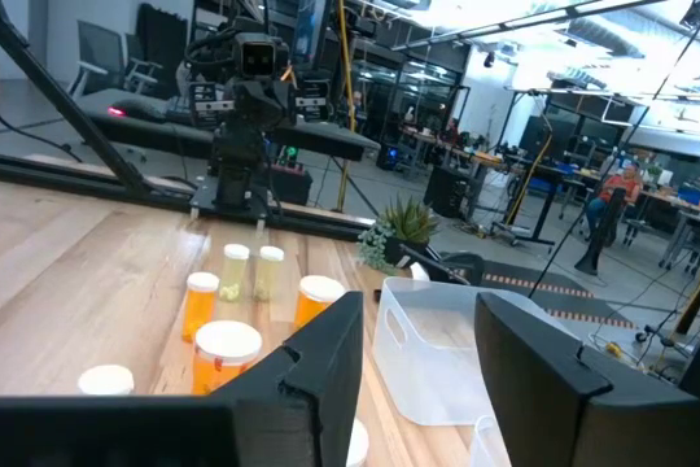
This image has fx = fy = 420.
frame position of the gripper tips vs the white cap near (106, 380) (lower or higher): Higher
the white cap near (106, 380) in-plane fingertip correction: Left 170 millimetres, down 105 millimetres
